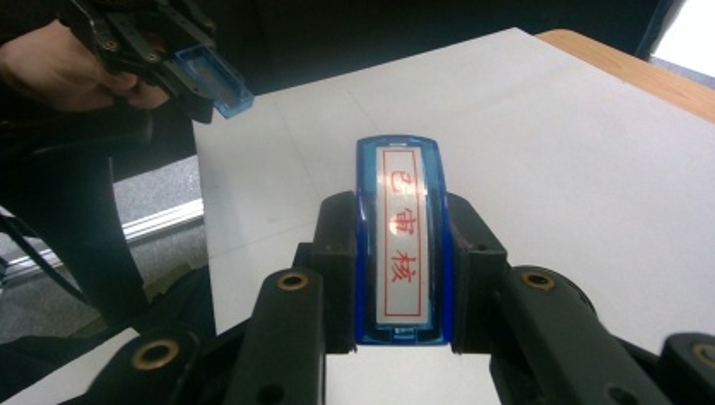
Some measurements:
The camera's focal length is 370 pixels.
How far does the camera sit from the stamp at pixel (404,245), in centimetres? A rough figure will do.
9 cm
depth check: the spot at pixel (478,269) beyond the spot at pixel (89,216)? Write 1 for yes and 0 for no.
0
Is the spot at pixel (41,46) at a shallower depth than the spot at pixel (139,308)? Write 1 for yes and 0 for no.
1
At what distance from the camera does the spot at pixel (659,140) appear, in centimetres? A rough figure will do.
36 cm
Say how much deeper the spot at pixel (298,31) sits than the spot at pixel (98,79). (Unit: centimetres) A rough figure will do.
82 cm
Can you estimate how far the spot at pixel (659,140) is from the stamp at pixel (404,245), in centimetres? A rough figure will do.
40 cm
